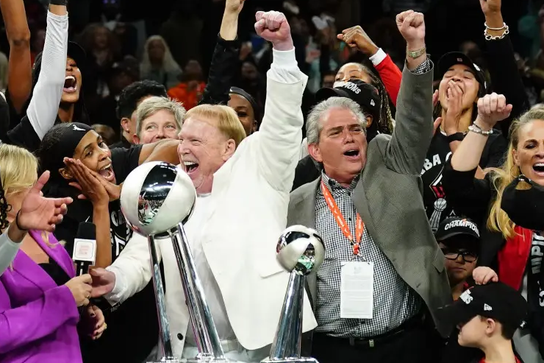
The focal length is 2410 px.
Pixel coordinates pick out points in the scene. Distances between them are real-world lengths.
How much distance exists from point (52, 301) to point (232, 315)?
24.6 inches

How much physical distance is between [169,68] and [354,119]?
459 inches

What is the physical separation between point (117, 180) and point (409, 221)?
1.54 meters

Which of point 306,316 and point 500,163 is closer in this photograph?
point 306,316

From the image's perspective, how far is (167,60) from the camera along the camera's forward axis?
21.0 m

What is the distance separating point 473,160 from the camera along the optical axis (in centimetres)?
933

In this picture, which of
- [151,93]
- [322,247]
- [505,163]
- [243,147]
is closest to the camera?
[322,247]

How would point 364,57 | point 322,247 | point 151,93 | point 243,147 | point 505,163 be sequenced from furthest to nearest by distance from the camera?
point 364,57 > point 151,93 > point 505,163 > point 243,147 > point 322,247

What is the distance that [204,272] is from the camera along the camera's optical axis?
333 inches

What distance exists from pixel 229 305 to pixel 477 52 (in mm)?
10817

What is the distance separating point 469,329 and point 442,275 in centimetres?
26

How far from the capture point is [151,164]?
280 inches

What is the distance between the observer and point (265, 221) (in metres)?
8.60

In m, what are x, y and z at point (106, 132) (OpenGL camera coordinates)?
(-0.97, 0.29, -14.21)

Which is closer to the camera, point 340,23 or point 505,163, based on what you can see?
point 505,163

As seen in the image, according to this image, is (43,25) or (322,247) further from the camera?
(43,25)

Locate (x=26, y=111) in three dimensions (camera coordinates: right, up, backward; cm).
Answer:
(-107, 31, -1056)

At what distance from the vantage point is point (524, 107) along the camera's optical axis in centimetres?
1148

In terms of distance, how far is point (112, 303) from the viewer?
8.66m

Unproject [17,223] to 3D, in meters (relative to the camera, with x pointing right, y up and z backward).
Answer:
(-0.80, -0.13, -7.55)

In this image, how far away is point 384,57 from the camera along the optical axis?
12045mm

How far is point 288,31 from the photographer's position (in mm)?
8318

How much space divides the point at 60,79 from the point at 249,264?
2195 millimetres
